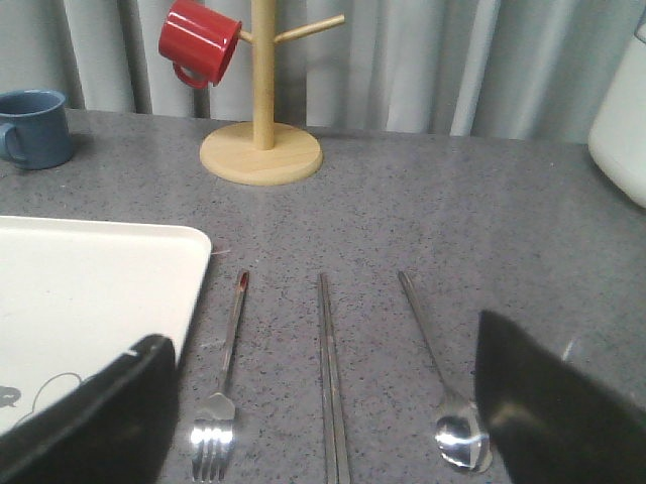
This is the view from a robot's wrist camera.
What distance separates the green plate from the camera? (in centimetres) I don't see any green plate in this image.
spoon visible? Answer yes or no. yes
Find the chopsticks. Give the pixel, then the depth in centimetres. (328, 404), 33.7 centimetres
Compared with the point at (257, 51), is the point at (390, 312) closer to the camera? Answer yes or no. yes
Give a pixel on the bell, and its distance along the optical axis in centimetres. I can't find the bell in this picture.
